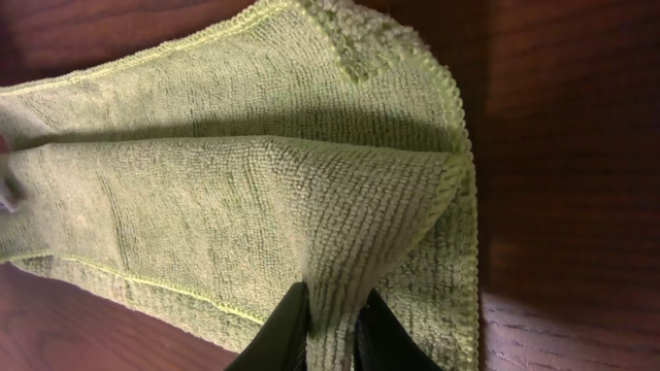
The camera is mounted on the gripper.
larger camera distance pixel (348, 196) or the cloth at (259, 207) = cloth at (259, 207)
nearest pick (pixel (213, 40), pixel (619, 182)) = pixel (619, 182)
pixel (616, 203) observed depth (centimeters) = 7.6
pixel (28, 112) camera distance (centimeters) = 20.0
